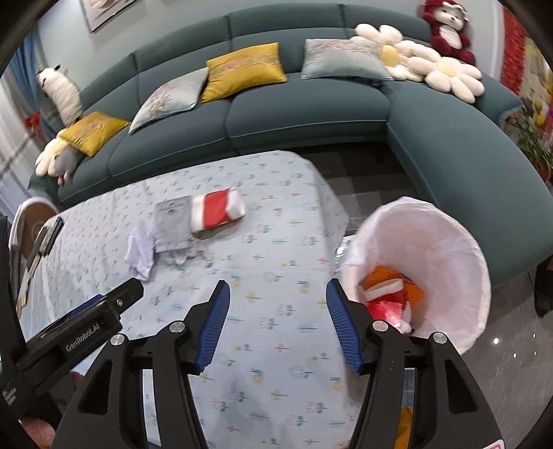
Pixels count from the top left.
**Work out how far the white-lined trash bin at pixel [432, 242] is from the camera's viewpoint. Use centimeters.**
About 32 cm.

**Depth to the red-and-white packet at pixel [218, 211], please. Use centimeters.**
About 34 cm.

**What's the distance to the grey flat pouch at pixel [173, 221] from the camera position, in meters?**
About 0.33 m.

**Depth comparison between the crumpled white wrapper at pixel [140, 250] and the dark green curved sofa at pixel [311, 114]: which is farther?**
The dark green curved sofa.

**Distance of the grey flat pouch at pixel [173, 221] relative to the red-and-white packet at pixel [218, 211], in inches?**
About 3 in.

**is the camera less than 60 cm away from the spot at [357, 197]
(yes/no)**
No.

